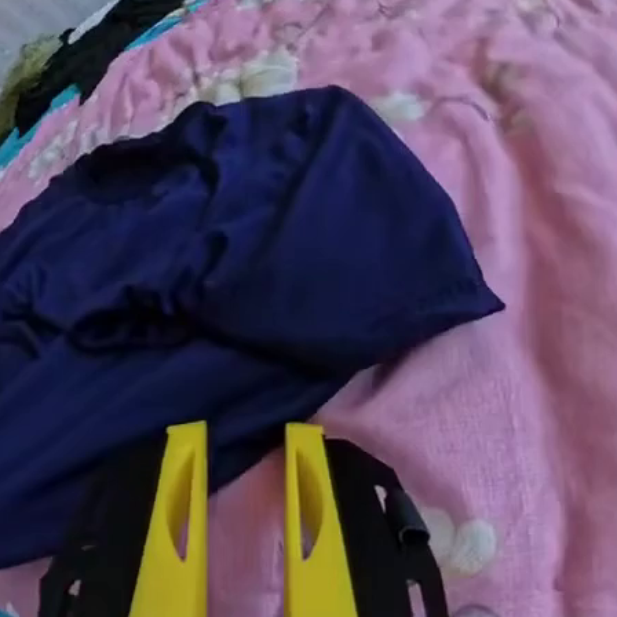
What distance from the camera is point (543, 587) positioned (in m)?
0.09

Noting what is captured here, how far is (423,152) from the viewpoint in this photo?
0.629ft

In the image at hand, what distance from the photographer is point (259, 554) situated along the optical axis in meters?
0.13

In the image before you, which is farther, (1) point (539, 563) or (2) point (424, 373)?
(2) point (424, 373)

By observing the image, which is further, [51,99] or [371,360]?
[51,99]

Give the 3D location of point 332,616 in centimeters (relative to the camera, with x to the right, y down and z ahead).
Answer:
(0.7, 5.3, 5.3)

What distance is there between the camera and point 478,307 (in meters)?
0.14

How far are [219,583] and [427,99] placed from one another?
270 millimetres

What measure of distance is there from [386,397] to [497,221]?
92mm

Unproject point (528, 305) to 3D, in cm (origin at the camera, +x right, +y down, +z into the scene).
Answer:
(8.7, -0.6, 14.5)

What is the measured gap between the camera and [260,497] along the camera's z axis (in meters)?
0.14

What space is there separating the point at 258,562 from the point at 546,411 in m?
0.12

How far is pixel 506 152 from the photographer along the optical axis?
178 mm

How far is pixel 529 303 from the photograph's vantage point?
14.5cm

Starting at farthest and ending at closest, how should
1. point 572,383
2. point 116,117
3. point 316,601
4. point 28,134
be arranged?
point 28,134, point 116,117, point 572,383, point 316,601

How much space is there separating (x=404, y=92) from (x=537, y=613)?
25.9cm

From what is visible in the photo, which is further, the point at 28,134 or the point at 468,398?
the point at 28,134

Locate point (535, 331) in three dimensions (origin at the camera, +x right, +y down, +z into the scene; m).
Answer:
(0.088, 0.004, 0.140)

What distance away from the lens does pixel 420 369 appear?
145 mm

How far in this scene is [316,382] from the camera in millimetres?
150

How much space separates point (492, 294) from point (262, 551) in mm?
133

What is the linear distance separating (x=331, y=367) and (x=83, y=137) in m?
0.49

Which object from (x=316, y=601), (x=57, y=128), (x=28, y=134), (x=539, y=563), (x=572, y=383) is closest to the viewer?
(x=316, y=601)
